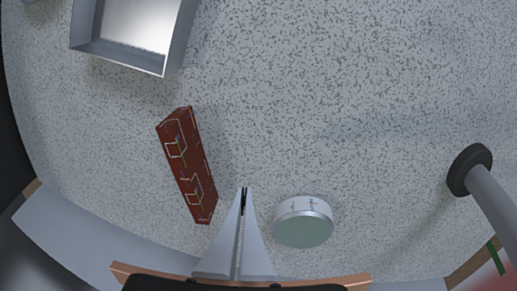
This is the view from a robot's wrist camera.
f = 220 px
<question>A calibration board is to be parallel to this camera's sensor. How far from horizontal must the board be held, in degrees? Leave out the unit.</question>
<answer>32</answer>
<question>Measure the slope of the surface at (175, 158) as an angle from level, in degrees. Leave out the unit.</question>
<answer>1</answer>
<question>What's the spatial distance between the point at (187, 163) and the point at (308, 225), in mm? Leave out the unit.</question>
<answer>165</answer>
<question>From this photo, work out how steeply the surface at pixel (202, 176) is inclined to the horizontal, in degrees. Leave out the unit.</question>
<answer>90</answer>
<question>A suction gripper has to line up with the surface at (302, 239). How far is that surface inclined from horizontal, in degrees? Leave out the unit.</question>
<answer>0</answer>
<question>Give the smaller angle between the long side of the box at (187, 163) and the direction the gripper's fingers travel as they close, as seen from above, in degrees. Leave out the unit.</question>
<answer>82</answer>
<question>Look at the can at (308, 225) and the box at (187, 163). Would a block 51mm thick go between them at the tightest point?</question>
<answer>Yes</answer>
